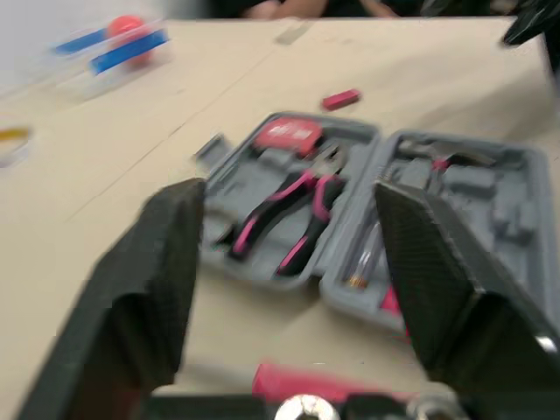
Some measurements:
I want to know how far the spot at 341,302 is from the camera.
19.1 centimetres
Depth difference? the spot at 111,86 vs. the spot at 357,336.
39.9 centimetres
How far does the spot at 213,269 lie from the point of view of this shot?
25.2 centimetres
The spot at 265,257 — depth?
23.8 centimetres
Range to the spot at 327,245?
23.1 centimetres
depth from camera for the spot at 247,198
29.0 centimetres
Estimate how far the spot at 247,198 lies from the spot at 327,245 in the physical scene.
9.1 centimetres
